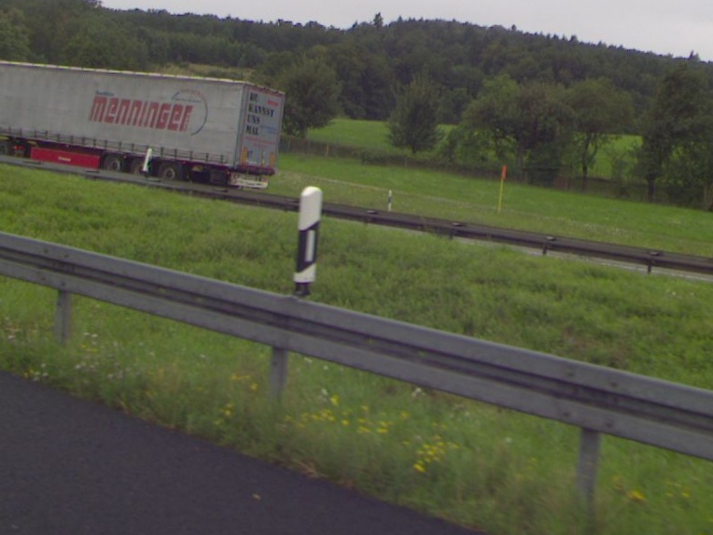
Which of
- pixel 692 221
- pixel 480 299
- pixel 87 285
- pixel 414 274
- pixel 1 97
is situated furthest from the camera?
pixel 692 221

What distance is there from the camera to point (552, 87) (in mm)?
69116

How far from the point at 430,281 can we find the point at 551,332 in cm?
178

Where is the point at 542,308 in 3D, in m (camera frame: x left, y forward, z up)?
(-1.93, 9.52, -0.40)

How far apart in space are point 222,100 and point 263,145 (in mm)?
2296

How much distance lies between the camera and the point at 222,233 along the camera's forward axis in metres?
12.0

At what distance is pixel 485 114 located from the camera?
65.0 meters

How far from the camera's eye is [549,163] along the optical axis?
65.2m

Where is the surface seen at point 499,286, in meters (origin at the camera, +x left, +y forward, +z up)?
(-1.65, 10.59, -0.20)

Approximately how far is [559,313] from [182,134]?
26.0 m

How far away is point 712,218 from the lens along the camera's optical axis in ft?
173

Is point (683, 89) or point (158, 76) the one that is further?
point (683, 89)

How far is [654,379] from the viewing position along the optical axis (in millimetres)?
8101

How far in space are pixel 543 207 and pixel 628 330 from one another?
43.3 m

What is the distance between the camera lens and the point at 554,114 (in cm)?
6355

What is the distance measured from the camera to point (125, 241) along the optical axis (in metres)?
11.6

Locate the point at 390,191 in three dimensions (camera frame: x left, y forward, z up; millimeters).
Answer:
(-1851, 48923, 3890)

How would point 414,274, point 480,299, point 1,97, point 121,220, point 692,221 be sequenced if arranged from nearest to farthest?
point 480,299, point 414,274, point 121,220, point 1,97, point 692,221

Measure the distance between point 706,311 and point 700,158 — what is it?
5671 centimetres

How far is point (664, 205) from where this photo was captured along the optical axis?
57349mm

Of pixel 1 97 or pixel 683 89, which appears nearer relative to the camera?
pixel 1 97

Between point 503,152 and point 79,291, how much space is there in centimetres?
6480
